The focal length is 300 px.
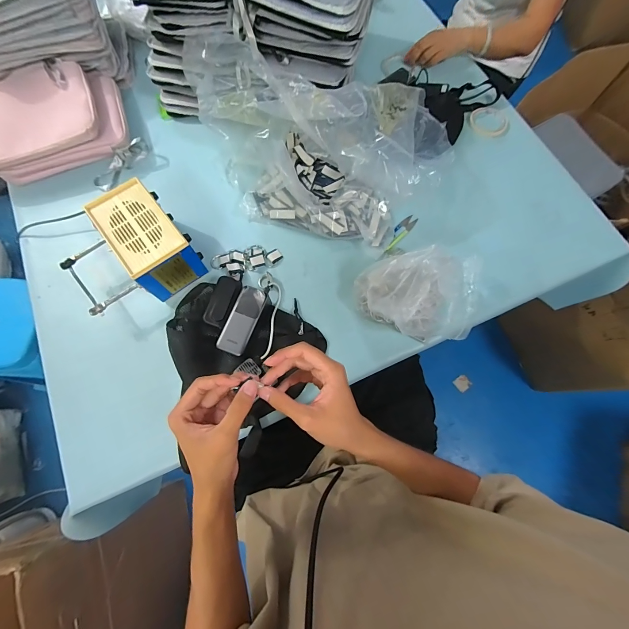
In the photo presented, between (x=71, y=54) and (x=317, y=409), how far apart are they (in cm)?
95.8

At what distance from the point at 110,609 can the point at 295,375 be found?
0.75m

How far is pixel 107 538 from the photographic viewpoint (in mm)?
709

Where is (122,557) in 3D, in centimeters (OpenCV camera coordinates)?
(-45.6, 57.7, 72.1)

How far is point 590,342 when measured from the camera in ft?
3.20

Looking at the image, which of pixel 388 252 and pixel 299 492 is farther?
pixel 388 252

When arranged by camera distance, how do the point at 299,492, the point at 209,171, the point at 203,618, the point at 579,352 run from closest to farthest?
the point at 203,618 < the point at 299,492 < the point at 209,171 < the point at 579,352

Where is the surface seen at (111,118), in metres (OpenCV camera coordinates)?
(-0.460, -0.444, 0.686)

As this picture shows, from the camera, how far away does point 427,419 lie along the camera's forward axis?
2.084 feet

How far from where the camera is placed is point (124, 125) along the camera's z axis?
27.46 inches

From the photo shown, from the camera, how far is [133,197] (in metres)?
0.55

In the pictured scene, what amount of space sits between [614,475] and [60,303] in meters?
1.82

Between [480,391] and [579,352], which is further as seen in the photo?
[480,391]

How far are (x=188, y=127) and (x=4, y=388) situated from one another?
49.46 inches

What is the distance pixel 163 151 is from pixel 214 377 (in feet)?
2.19

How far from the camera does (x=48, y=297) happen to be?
2.022 ft

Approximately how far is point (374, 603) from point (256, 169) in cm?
76.6

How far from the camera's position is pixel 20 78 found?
0.67 m

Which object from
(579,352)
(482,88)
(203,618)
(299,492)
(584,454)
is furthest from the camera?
(584,454)

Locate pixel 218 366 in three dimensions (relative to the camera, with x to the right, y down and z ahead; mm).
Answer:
(-184, 99, 580)

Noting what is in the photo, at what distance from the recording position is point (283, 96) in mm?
572

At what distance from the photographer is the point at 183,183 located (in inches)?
28.11

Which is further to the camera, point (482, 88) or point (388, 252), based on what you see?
point (482, 88)
